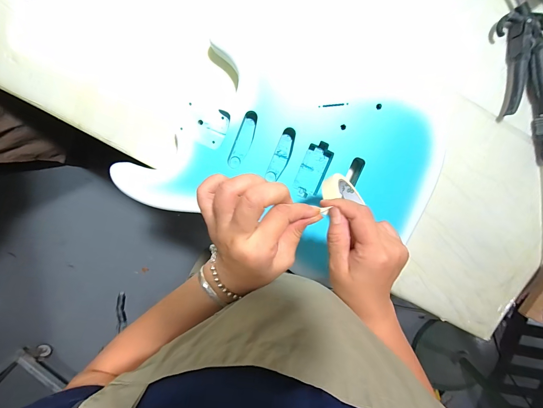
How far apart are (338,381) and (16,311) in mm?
1790

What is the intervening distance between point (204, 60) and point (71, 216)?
1.186m

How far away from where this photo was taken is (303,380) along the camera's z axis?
0.164 metres

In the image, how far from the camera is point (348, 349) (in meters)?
0.186

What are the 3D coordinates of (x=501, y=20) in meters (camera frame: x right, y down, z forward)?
(0.335, -0.267, 0.400)

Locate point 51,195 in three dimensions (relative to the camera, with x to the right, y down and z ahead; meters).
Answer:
(-0.978, -0.036, 1.216)

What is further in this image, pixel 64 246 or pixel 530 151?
pixel 64 246

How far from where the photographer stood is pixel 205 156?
0.395 meters

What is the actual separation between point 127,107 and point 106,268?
114.5 cm

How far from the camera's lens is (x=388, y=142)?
0.413 metres

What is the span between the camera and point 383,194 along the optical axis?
1.396ft

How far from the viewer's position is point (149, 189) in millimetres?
417

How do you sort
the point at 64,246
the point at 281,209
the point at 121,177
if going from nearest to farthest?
the point at 281,209
the point at 121,177
the point at 64,246

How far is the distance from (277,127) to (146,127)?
8.07 inches

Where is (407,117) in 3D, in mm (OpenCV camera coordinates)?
(196, -125, 396)

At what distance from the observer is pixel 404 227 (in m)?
0.416

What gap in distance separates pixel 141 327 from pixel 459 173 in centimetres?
51.3

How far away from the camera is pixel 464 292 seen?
0.485 metres

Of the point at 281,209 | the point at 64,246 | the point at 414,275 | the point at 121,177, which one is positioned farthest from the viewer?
the point at 64,246

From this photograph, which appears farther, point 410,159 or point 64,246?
point 64,246

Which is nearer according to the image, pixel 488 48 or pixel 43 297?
pixel 488 48

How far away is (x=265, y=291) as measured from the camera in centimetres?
24.8

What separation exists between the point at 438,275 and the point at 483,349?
1.085 meters
